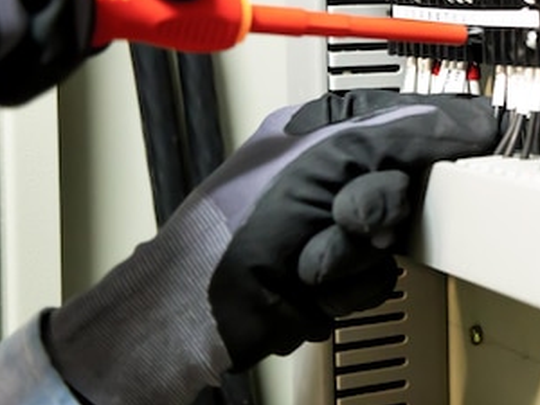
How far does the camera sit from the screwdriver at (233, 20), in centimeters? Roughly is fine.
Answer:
97 cm or so.
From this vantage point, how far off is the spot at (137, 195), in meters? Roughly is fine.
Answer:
It's about 1.38 m away.
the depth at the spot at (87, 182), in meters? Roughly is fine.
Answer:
The spot at (87, 182) sits about 1.36 m away.
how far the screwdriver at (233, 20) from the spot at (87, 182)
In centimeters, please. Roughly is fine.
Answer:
They're about 43 cm apart.
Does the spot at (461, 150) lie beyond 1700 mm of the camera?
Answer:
Nope.
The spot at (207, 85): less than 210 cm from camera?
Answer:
Yep.
